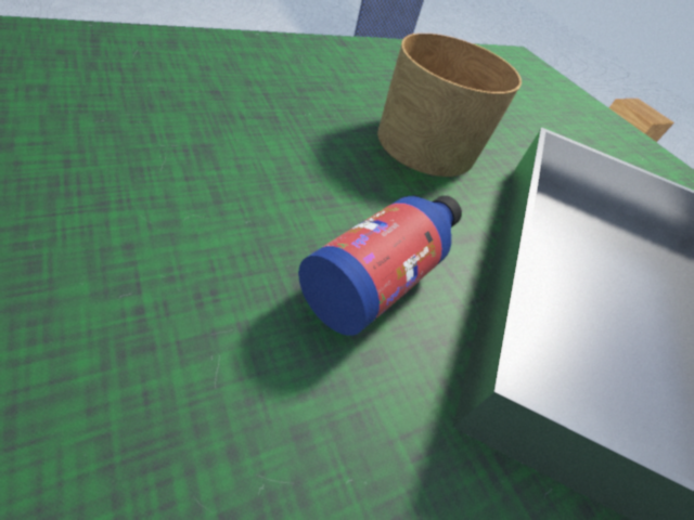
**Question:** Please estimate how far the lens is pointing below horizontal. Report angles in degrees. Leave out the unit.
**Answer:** 47

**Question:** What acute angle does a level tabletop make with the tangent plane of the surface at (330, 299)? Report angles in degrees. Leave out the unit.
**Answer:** 90

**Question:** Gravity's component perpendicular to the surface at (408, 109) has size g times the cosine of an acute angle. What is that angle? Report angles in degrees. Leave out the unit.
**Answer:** 88

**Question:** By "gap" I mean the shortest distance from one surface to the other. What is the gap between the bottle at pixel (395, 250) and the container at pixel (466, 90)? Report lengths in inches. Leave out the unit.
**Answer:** 4

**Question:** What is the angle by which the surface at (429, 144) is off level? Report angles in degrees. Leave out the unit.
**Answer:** 88

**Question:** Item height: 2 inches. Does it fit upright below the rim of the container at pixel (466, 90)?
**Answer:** Yes

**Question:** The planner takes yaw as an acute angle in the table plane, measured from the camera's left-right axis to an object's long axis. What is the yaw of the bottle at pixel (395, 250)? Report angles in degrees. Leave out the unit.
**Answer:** 47

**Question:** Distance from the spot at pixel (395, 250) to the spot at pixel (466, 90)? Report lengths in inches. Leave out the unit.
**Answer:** 8

